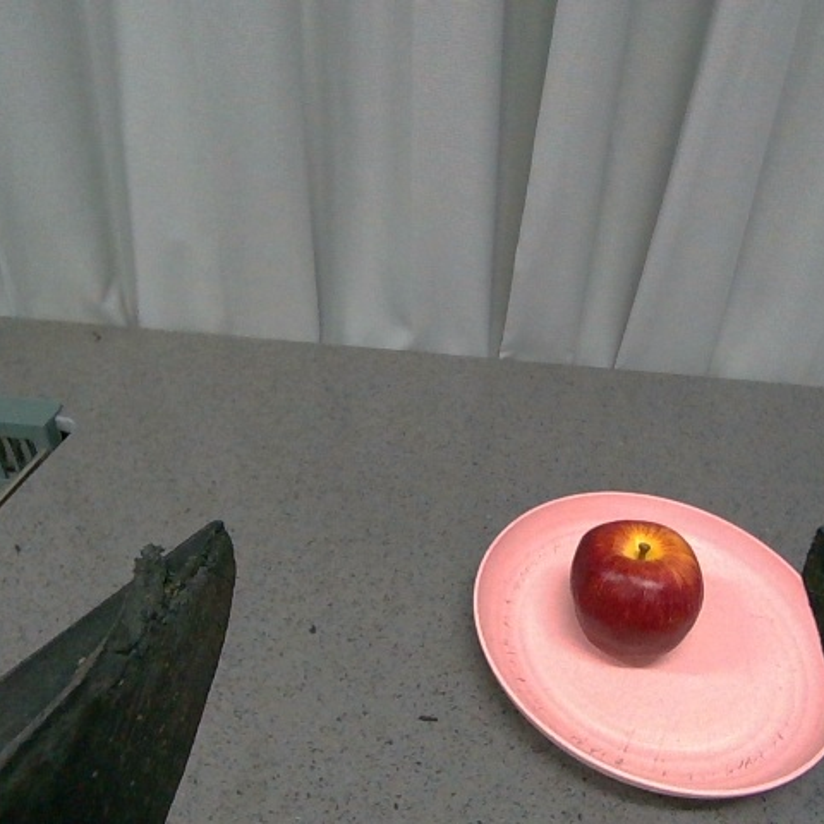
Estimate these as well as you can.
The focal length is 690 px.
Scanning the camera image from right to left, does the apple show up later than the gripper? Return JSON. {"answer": "no"}
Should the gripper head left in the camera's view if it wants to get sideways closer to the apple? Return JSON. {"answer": "no"}
